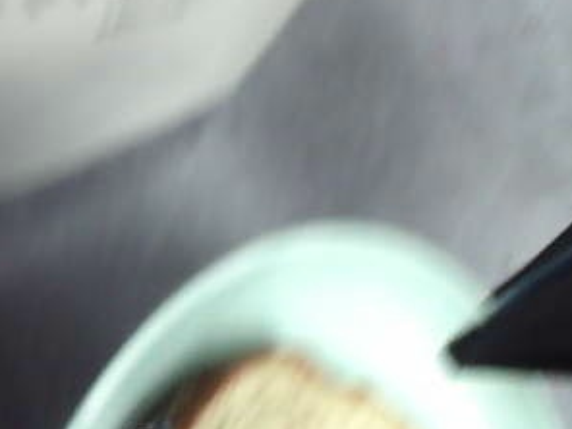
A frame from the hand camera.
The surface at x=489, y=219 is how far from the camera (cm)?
48.0
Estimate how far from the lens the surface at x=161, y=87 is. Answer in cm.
33.2
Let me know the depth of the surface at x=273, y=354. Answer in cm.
25.9
